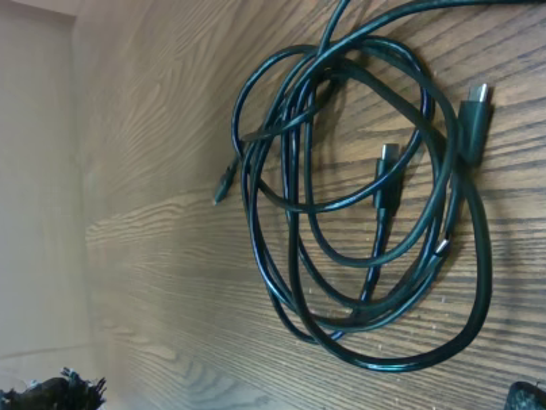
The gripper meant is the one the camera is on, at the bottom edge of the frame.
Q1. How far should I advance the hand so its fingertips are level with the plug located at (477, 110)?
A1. 9.9 centimeters

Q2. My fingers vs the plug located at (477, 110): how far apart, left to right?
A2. right: 6.7 centimeters

